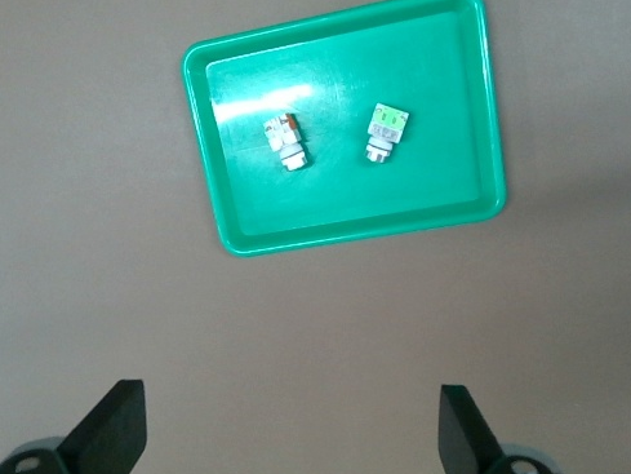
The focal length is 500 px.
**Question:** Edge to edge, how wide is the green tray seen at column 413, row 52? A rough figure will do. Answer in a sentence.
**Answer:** Width-wise, the green tray seen at column 413, row 52 comes in at 13 inches.

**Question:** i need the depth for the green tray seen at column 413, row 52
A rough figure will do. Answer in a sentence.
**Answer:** Seen from the camera, the green tray seen at column 413, row 52 lies at a depth of 22 inches.

